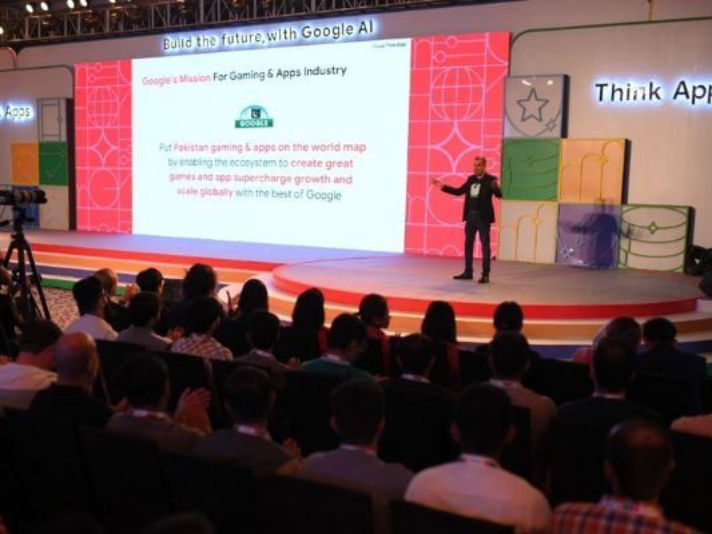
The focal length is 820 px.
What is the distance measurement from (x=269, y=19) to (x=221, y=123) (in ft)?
5.68

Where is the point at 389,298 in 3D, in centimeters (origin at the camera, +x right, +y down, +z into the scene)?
(29, 28, 722)

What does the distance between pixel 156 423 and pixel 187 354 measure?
3.14 ft

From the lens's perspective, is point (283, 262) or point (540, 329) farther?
point (283, 262)

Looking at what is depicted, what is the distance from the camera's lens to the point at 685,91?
946cm

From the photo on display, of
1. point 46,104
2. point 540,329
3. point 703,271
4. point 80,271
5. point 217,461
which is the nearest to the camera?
point 217,461

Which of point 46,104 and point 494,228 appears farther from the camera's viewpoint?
point 46,104

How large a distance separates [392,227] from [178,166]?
4.01 metres

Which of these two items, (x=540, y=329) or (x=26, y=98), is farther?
(x=26, y=98)

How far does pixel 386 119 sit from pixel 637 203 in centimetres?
342

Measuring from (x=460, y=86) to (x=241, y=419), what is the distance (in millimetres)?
8771

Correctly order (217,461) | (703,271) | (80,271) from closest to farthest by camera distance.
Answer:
(217,461), (703,271), (80,271)

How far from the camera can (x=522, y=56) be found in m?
10.4

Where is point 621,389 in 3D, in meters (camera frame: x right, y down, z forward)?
(0.94, 0.43, 2.96)

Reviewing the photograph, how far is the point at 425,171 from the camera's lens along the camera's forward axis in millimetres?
10961

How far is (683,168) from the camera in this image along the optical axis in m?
9.58

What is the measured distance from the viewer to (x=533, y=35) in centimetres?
1029

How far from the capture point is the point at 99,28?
45.4ft

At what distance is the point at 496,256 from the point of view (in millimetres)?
10658

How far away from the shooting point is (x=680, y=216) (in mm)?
9582

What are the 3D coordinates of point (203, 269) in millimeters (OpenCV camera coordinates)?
(-939, 12, 5012)

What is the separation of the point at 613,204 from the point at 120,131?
816 centimetres

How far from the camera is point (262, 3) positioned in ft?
39.8
